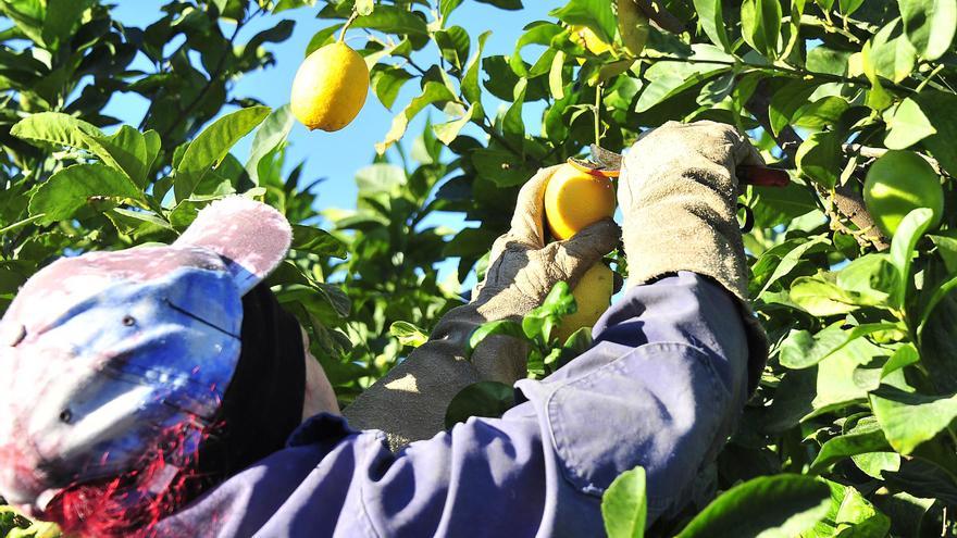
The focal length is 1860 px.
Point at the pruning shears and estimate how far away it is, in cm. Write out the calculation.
Location: (744, 176)
Edges: (570, 159), (787, 185)
Span in the image = √((787 − 570)² + (185 − 159)²) = 219 px
Physical span ≈ 18.2 cm
Depth = focal length × physical span ÷ span in the image = 1860 × 18.2 ÷ 219 = 154.6 cm
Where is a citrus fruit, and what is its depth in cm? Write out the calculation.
Location: (330, 87)
Edges: (310, 129), (349, 48)
Span in the image = √((349 − 310)² + (129 − 48)²) = 90 px
Physical span ≈ 8.6 cm
Depth = focal length × physical span ÷ span in the image = 1860 × 8.6 ÷ 90 = 177.7 cm
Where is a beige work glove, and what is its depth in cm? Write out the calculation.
Location: (492, 301)
Edges: (385, 432), (603, 221)
Span in the image = √((603 − 385)² + (432 − 221)²) = 303 px
Physical span ≈ 26.2 cm
Depth = focal length × physical span ÷ span in the image = 1860 × 26.2 ÷ 303 = 160.8 cm
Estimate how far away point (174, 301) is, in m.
1.289
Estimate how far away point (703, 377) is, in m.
1.285
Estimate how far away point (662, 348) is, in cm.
129.8
